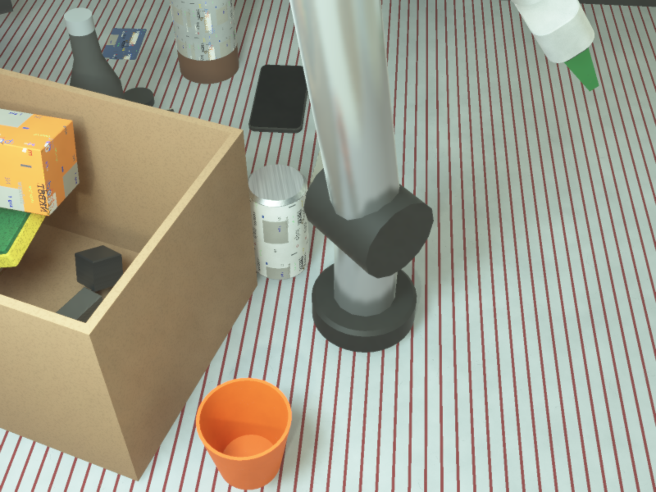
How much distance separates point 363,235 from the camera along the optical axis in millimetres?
749

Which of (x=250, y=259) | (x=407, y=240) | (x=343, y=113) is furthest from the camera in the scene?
(x=250, y=259)

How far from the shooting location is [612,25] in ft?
4.326

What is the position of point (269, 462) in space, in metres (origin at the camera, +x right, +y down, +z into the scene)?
(-0.051, 0.189, 0.722)

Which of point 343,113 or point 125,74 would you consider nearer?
point 343,113

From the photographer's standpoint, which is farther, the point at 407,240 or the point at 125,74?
the point at 125,74

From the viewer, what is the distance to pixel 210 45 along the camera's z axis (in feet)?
3.810

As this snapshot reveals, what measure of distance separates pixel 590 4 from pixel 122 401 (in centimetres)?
104.7

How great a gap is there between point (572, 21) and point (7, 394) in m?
0.615

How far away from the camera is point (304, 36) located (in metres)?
0.606

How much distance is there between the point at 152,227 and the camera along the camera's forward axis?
0.920 meters

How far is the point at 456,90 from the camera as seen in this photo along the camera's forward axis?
1195mm

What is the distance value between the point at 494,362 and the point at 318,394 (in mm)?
186

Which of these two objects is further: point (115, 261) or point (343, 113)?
point (115, 261)

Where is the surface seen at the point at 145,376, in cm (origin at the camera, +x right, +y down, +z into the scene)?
(-15.8, 11.4, 71.8)

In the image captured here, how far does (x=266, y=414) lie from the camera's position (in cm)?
77.4

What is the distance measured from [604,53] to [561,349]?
0.587 m

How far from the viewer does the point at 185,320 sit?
768mm

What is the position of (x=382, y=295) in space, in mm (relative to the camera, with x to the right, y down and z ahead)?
(56, 51, 843)

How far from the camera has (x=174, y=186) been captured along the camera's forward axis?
85.7 centimetres

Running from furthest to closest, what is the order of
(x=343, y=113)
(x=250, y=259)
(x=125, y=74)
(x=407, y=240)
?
(x=125, y=74) → (x=250, y=259) → (x=407, y=240) → (x=343, y=113)

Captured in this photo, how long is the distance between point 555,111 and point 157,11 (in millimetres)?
653

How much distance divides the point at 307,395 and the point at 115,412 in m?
0.216
